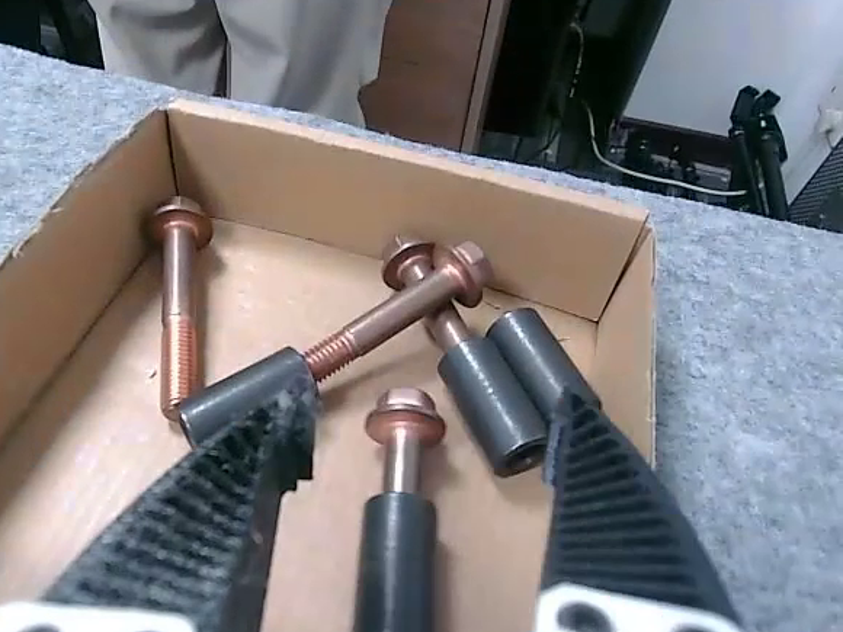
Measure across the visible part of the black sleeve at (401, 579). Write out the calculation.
Real span: about 1.7 cm
Edges: (358, 576), (434, 582)
Span in pixels = sqrt((434 - 358)^2 + (582 - 576)^2) = 76 px
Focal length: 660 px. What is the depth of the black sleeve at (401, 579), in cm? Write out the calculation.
Depth = focal length * real span / span in pixels = 660 * 1.7 / 76 = 14.8 cm
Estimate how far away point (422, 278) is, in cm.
20.4
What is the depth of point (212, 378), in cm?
19.2
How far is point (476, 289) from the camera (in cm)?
19.5
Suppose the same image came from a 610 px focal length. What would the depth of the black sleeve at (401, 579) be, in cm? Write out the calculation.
Depth = focal length * real span / span in pixels = 610 * 1.7 / 76 = 13.6 cm
